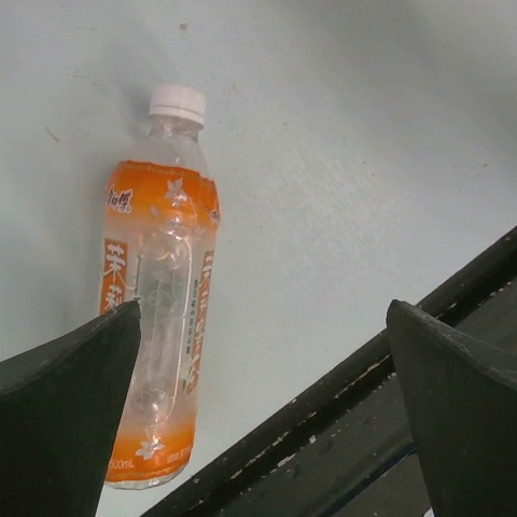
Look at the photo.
Operator: If the arm reached for the image centre instead of the white cap seen at (x=172, y=99), which way would it need to shift to reach the white cap seen at (x=172, y=99), right or left? Format: JSON
Robot: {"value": "left"}
Operator: If the orange bottle seen at (x=163, y=205) were pushed to the right in the image, would it end up nearer the photo's centre? Format: JSON
Robot: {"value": "yes"}
Operator: Suppose the photo fades out column by column, beginning on the left. Is the orange bottle seen at (x=163, y=205) gone before the middle of the picture? Format: JSON
Robot: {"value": "yes"}
Operator: Which way should the gripper drift, right or left, to bump into the white cap seen at (x=172, y=99)? Format: JSON
Robot: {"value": "left"}
